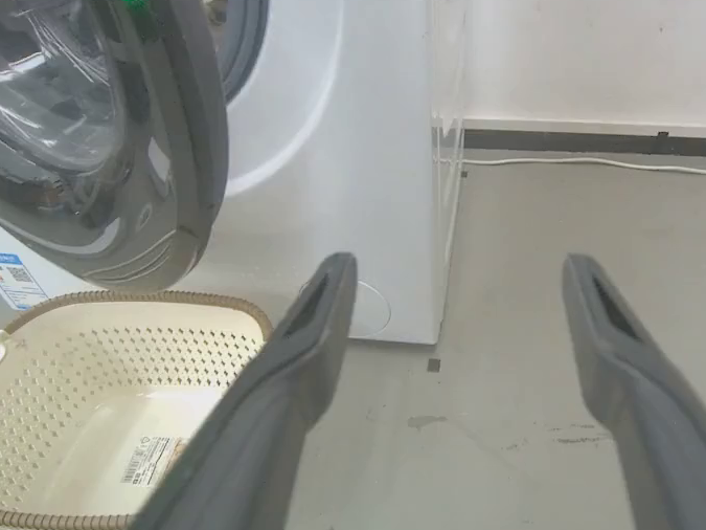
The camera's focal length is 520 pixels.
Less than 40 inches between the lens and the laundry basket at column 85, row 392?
Yes
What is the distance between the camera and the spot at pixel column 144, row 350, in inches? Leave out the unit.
26.2
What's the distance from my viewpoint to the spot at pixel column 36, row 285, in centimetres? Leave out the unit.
75.4
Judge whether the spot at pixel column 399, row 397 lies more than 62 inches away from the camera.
No
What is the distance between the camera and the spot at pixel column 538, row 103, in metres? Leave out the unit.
0.947
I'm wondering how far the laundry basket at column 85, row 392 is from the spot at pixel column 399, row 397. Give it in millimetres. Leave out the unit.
378
